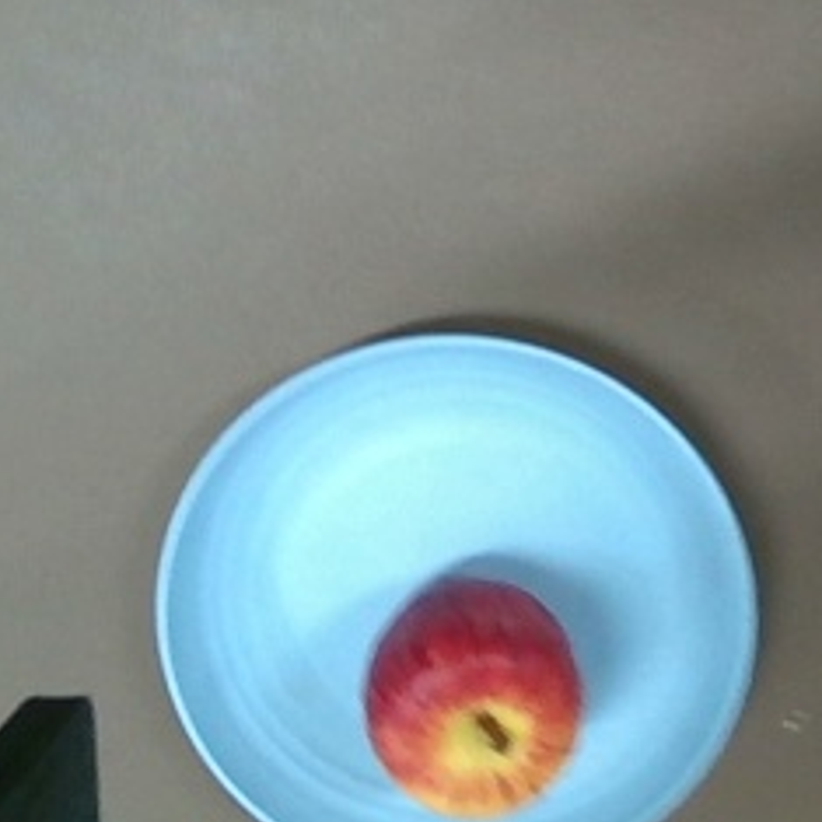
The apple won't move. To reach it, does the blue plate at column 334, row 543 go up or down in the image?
down
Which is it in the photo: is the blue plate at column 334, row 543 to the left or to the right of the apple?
left
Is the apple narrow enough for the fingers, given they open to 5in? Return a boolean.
true
